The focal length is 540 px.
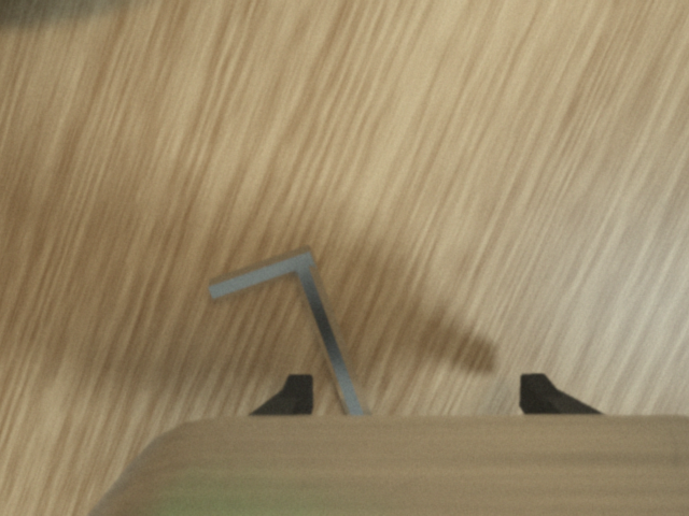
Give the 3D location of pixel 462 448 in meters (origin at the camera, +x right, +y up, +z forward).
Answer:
(0.014, -0.023, 0.064)

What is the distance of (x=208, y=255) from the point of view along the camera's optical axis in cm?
14.6

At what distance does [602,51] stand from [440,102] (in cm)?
4.2

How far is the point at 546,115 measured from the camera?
0.14m

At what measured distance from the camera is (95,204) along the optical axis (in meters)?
0.15

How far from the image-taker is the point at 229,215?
0.14m

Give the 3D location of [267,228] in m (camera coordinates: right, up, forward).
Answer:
(-0.020, 0.008, 0.144)

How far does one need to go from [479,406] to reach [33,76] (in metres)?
0.14

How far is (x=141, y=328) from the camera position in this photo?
0.15 m

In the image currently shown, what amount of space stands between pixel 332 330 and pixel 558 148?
75mm

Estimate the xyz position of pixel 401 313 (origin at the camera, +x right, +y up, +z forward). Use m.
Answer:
(0.015, -0.015, 0.146)

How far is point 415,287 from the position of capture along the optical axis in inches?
5.69

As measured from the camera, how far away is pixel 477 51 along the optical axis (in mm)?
135

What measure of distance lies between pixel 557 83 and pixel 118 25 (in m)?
0.11

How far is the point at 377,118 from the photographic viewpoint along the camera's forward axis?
13.9cm

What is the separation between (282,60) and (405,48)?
0.102 feet

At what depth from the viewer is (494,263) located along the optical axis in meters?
0.14

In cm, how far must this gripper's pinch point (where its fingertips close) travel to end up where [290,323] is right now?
3.8

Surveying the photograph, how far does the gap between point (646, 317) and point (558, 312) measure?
0.02 meters
